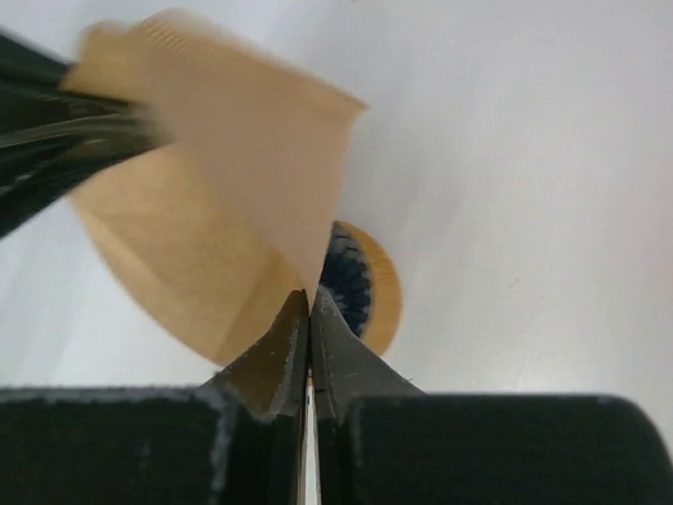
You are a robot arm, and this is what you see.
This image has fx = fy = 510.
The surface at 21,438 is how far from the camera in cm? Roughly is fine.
around 3 centimeters

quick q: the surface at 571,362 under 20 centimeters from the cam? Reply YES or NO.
NO

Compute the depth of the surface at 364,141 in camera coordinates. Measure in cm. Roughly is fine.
around 48 centimeters

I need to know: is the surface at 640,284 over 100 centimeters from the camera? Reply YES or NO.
NO

